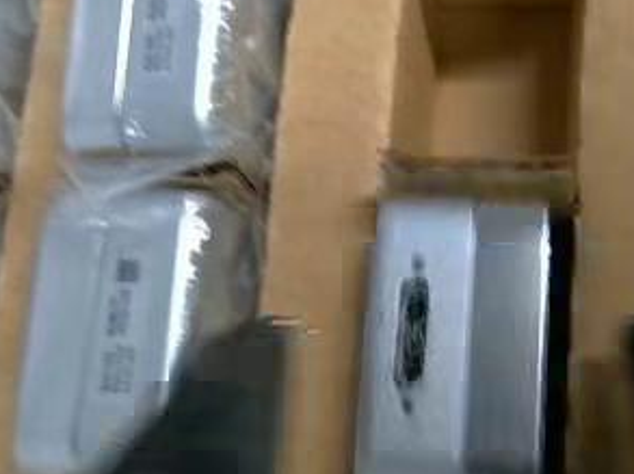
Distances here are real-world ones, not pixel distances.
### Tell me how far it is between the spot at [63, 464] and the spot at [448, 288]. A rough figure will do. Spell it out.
Five centimetres.

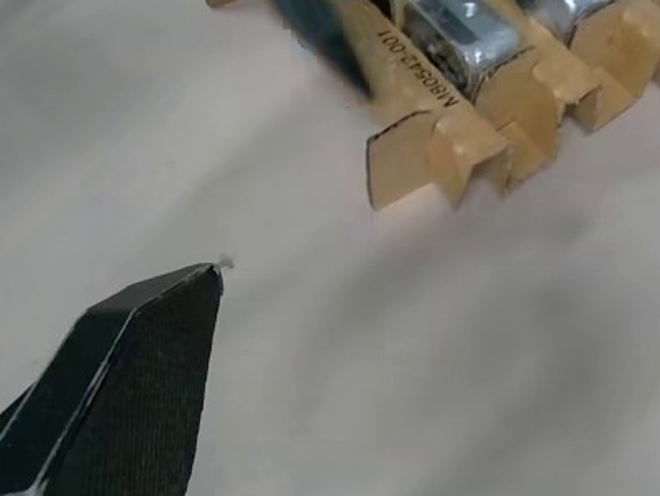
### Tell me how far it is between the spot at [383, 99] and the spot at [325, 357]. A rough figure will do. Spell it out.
Ten centimetres.

